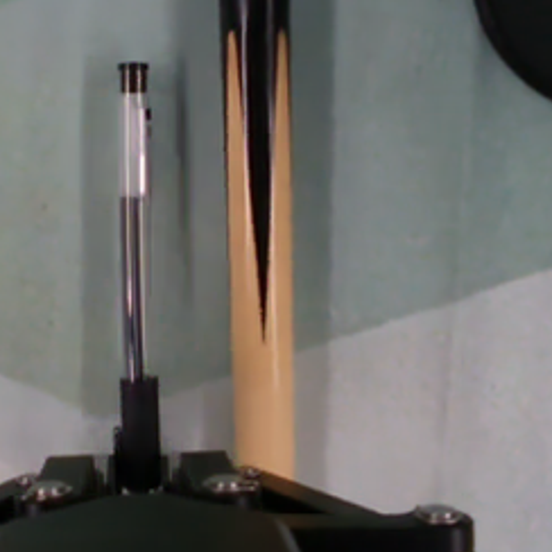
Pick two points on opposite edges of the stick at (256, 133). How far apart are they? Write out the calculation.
Actual size ≈ 1.6 cm
Edges: (227, 133), (288, 133)
Apparent size = 288 - 227 = 61 px
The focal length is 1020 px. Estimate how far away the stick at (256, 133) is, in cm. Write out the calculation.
Depth = focal length × actual size / apparent size = 1020 × 1.6 / 61 = 26.8 cm
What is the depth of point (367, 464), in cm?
28.4
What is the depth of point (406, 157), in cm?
27.5
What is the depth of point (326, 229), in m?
0.277
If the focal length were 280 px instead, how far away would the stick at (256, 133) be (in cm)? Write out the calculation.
Depth = focal length × actual size / apparent size = 280 × 1.6 / 61 = 7.3 cm
